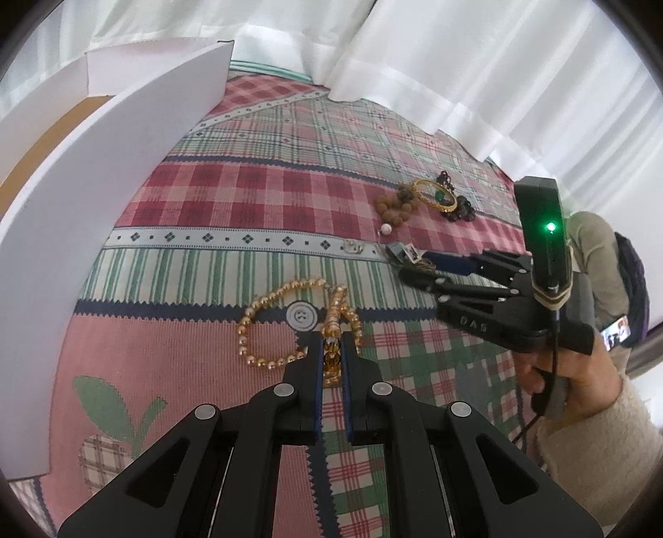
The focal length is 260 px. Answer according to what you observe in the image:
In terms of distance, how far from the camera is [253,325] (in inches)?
6.58

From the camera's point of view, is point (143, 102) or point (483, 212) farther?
point (483, 212)

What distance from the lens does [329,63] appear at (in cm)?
34.9

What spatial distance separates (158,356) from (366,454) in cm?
15.6

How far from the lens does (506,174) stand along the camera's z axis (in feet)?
1.698

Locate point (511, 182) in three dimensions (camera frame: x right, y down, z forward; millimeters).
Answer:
(483, -242, 518)

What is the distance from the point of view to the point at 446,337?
216 millimetres

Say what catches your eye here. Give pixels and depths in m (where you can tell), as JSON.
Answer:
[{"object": "golden-amber beaded necklace", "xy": [265, 327]}, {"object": "white sewn-on button", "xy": [301, 317], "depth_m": 0.182}, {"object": "patchwork plaid cloth", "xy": [257, 195], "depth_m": 0.221}, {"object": "white foam-board box", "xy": [104, 166]}]

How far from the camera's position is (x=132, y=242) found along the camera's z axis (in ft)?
0.524

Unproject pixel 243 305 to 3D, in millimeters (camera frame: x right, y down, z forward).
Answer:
(-60, 22, 171)

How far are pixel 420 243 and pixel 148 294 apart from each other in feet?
0.852

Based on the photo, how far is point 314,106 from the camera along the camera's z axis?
34.1 centimetres

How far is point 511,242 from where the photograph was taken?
14.05 inches

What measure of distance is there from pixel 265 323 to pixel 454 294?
0.134 metres

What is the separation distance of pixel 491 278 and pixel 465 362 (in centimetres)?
8.4

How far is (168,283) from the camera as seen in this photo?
0.158 metres

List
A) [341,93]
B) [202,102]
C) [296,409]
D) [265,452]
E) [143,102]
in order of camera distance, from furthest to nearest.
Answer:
[341,93] → [202,102] → [143,102] → [296,409] → [265,452]

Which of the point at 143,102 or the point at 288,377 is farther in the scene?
the point at 143,102
